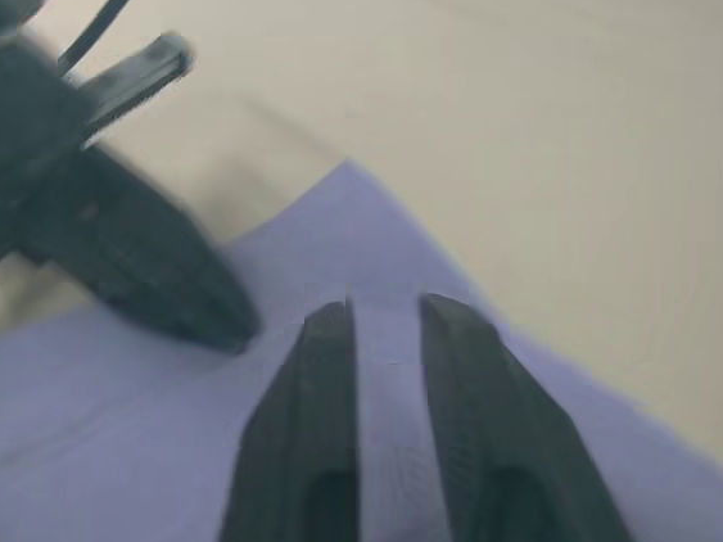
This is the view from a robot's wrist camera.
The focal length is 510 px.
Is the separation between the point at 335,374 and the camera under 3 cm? No
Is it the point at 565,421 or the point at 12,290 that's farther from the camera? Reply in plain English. My answer is the point at 12,290.
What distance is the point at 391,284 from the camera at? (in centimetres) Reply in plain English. About 15 cm.
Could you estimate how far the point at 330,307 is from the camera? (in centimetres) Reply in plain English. The camera is 9 cm from the point at 330,307.
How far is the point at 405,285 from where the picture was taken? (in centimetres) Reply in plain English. It's about 15 cm away.
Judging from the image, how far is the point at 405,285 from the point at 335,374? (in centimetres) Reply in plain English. Around 8 cm.
